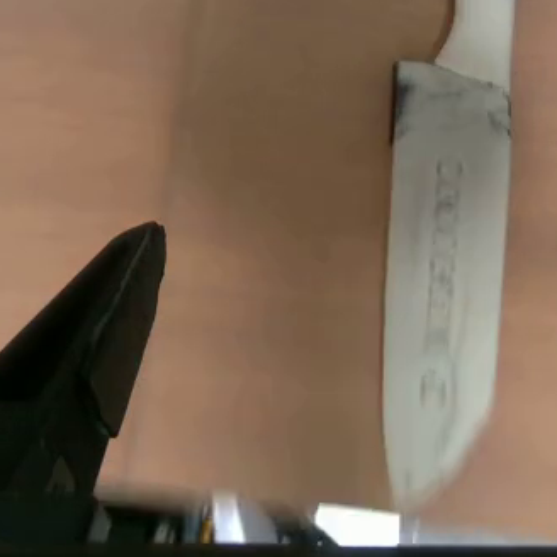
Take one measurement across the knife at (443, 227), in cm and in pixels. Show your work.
True size ~ 4.7 cm
Opposite edges: (389, 224), (504, 231)
Size in the image = sqrt((504 - 389)**2 + (231 - 224)**2) = 115 px
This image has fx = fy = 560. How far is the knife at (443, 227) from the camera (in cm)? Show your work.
Distance from the camera = focal length * true size / size in the image = 560 * 4.7 / 115 = 22.9 cm
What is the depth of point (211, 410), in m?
0.226
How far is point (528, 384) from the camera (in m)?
0.231
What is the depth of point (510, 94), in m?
0.233
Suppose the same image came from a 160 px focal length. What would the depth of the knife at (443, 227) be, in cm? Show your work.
Distance from the camera = focal length * true size / size in the image = 160 * 4.7 / 115 = 6.5 cm
